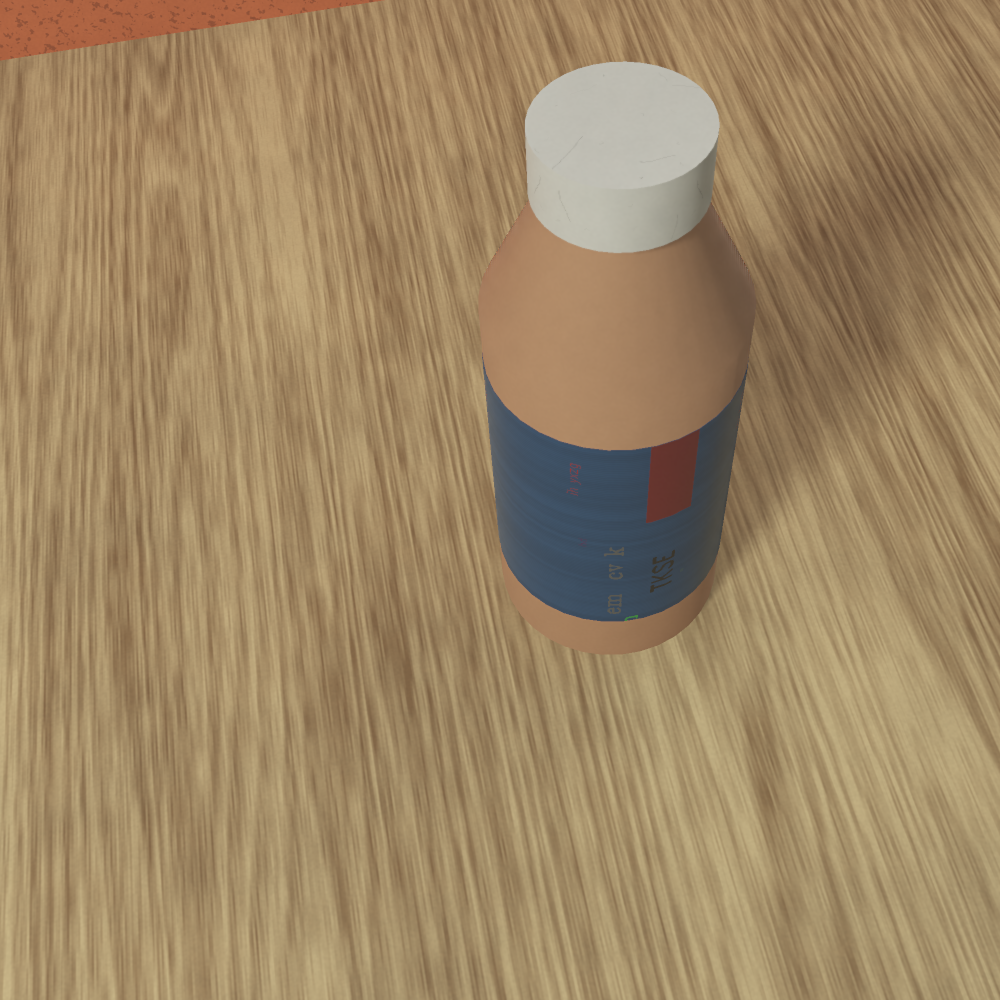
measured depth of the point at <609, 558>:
26.1 centimeters
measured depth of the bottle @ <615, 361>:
21.8 centimeters
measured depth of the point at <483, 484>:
32.2 centimeters
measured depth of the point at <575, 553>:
26.2 centimeters
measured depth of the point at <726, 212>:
37.2 centimeters
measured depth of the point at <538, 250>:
21.6 centimeters
